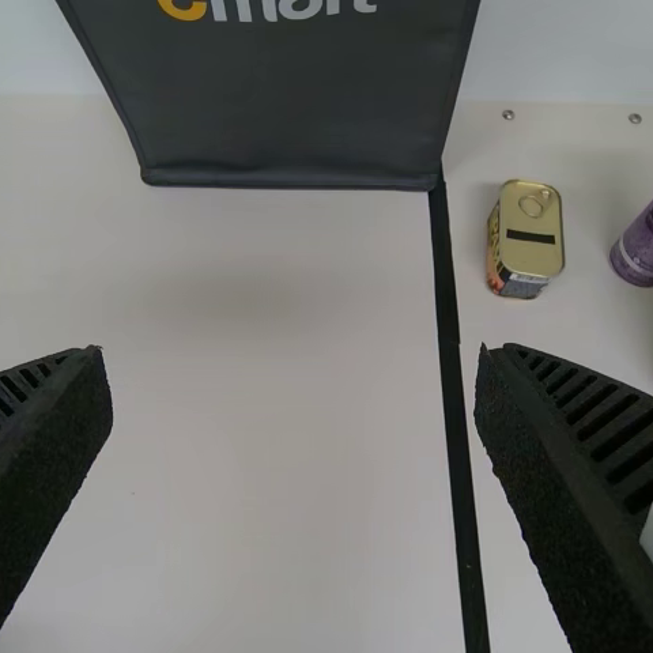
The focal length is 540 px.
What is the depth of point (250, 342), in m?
0.466
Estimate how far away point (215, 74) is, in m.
0.423
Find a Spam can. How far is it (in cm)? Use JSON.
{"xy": [525, 223], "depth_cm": 47.0}
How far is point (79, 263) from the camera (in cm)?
49.6
